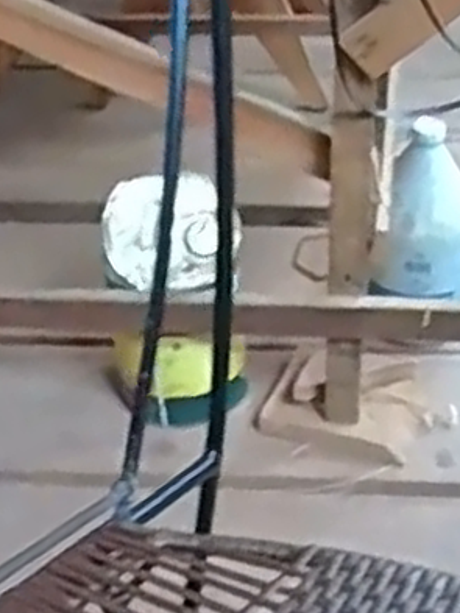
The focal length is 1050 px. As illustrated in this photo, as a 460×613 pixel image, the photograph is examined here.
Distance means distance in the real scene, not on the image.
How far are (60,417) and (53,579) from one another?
78.1 cm

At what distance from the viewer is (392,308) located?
115.0cm

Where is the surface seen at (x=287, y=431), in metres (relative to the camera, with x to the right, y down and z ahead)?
(0.071, 0.152, 1.274)

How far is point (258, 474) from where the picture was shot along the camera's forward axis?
125.2cm

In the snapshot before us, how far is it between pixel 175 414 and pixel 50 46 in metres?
0.45

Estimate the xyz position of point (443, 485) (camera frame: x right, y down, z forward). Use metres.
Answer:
(0.251, 0.211, 1.214)

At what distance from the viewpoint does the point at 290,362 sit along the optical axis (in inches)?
54.50

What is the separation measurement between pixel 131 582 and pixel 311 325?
624mm

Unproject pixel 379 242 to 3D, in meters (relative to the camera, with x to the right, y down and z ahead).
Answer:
(0.163, -0.070, 1.132)

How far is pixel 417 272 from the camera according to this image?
4.397ft

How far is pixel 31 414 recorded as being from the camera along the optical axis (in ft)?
4.45

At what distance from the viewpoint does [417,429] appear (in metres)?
1.27

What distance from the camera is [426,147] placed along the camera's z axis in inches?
52.16

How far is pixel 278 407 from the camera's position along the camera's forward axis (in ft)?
4.25

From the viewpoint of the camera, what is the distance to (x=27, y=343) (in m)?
1.43
